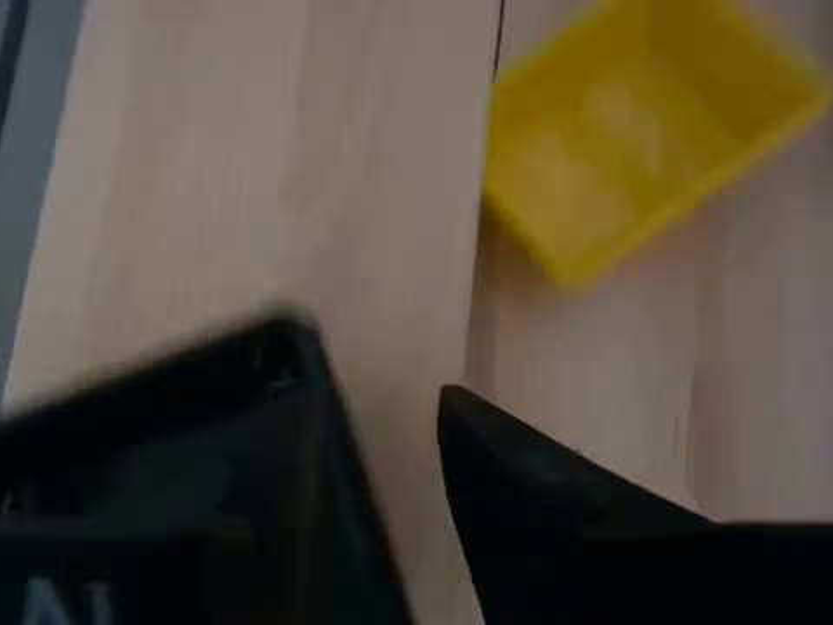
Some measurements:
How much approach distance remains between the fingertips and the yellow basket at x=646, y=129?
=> 8.4 in.
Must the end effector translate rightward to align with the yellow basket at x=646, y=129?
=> Yes.
